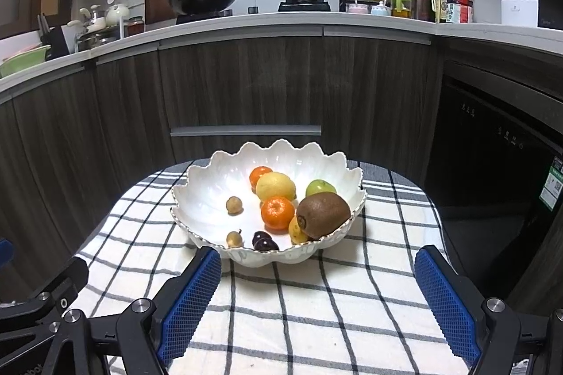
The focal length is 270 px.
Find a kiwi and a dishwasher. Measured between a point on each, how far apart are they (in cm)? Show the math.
Kiwi: pixel (323, 215), depth ~ 30.2 cm
Dishwasher: pixel (504, 151), depth ~ 49.6 cm
Difference across the image ~ 41.3 cm
Depth difference = 49.6 - 30.2 = 19.4 cm
Distance = sqrt(difference across the image**2 + depth difference**2) = sqrt(41.3**2 + 19.4**2) = 45.6 cm
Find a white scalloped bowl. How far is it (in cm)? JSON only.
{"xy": [207, 187], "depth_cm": 43.7}
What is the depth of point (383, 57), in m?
0.82
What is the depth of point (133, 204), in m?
0.44
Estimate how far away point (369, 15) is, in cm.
73.1
